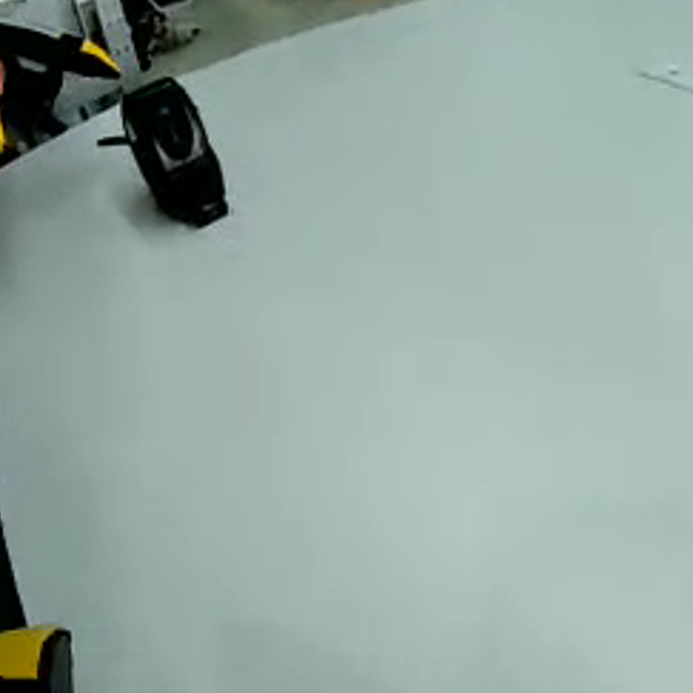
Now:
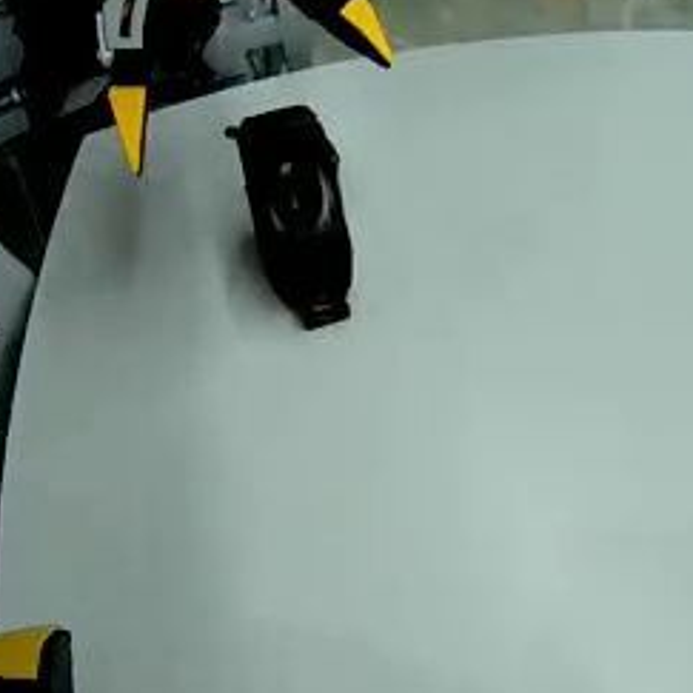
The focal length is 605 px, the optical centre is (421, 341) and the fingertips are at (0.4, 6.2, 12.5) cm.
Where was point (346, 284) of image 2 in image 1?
[223, 192]
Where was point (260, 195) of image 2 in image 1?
[146, 137]
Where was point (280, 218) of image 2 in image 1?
[165, 150]
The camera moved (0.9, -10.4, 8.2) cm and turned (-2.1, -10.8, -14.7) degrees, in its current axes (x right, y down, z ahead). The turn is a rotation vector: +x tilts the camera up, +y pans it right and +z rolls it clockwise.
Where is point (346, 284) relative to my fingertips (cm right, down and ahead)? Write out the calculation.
Same point in image 1: (223, 192)
Lens distortion: too large to triangulate
Depth by eye ≈ 29.4 cm
Right of the camera = (x - centre x) × depth / focal length = (346 - 421) × 29.4 / 605 = -3.6 cm
Down from the camera = (y - centre y) × depth / focal length = (284 - 341) × 29.4 / 605 = -2.8 cm
Offset = (right, down, depth) - fingertips = (-3.6, -2.8, 29.4) - (0.4, 6.2, 12.5) = (-4.0, -9.0, 16.9) cm
If I closed now, would that point be between the fingertips? no
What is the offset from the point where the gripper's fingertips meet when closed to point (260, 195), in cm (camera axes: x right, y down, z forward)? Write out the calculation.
Same point in image 1: (146, 137)
Lens distortion: too large to triangulate
Depth by eye ≈ 29.0 cm
Right of the camera ≈ -8.1 cm
Down from the camera ≈ -7.4 cm
Offset = (right, down, depth) - fingertips = (-8.1, -7.4, 29.0) - (0.4, 6.2, 12.5) = (-8.5, -13.6, 16.5) cm
If I closed now, would that point be between the fingertips? no
